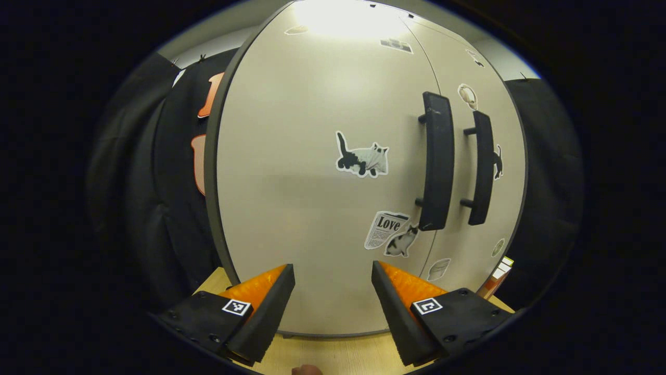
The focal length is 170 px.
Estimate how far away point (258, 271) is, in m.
0.166
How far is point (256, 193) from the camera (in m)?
0.149
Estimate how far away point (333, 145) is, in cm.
14.4
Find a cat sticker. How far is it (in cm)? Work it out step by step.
Pixel: (364, 162)
Opposite edges: (338, 151), (388, 166)
Span in pixels = sqrt((388 - 338)**2 + (166 - 151)**2) = 52 px
Actual span ~ 4.9 cm
Depth = focal length * actual span / span in pixels = 170 * 4.9 / 52 = 16.0 cm
